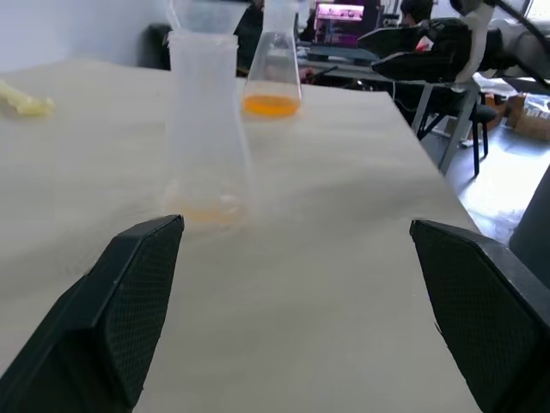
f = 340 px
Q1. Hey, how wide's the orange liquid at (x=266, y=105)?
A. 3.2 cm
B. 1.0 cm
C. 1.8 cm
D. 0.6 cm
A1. A

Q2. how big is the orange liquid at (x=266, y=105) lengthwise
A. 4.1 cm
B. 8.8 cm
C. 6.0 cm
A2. B

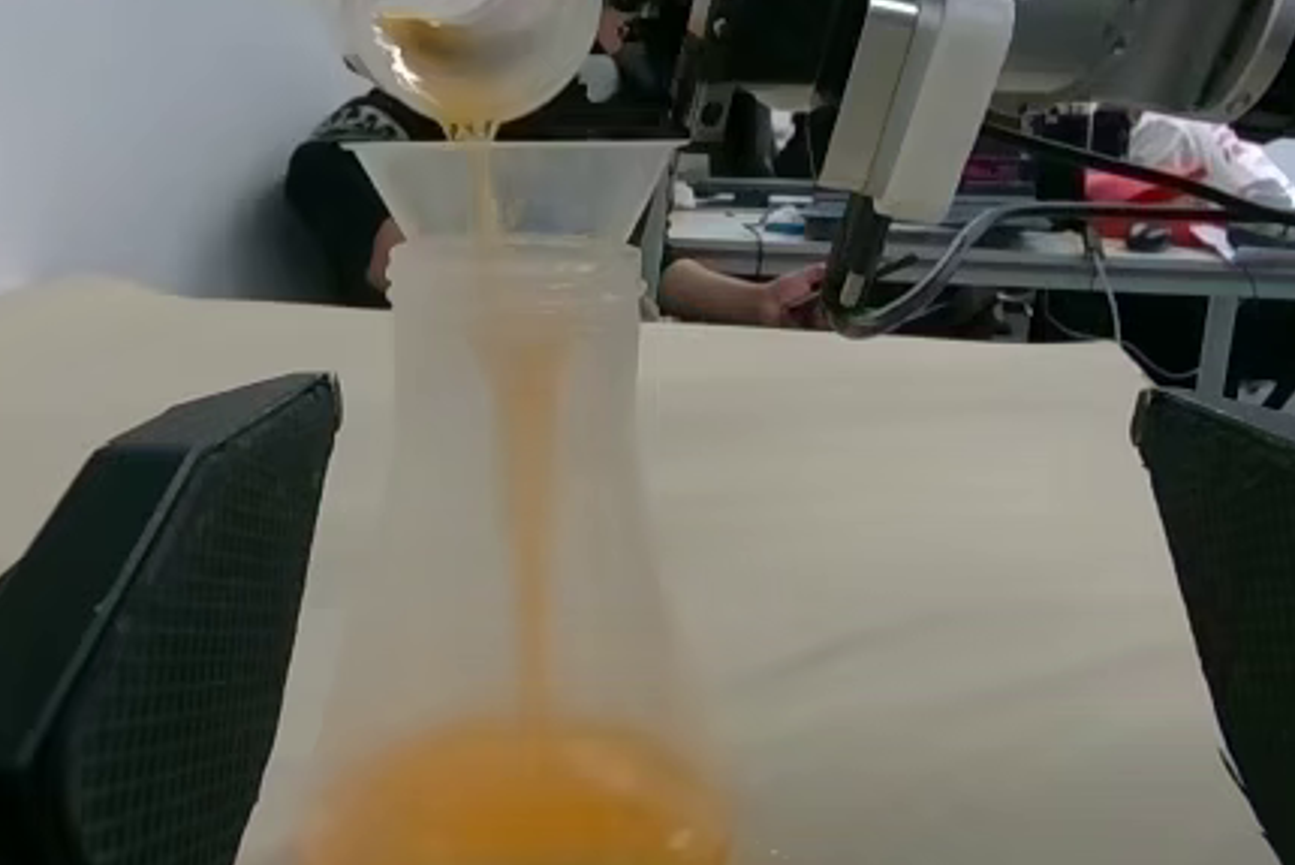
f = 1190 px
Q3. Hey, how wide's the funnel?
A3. 1.5 cm.

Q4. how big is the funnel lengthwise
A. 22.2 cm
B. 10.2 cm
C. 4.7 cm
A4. C

